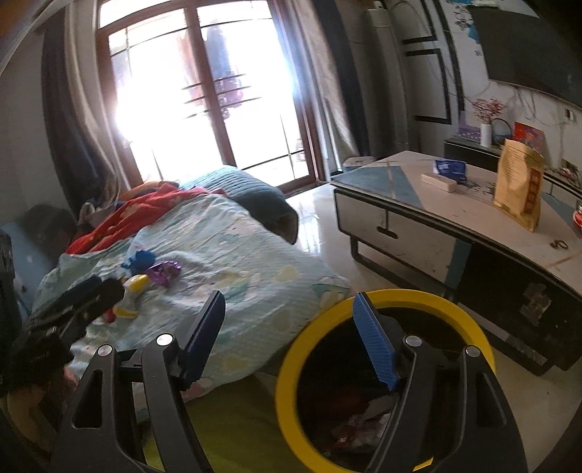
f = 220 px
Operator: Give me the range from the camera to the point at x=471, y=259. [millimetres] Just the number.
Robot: 504
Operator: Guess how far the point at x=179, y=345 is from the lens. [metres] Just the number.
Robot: 0.074
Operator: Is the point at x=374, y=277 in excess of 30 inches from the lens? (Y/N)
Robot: Y
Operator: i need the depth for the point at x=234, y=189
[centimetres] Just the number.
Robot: 99.1
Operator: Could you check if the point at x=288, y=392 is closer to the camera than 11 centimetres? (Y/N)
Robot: N
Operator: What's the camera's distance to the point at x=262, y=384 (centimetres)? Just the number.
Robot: 29.0
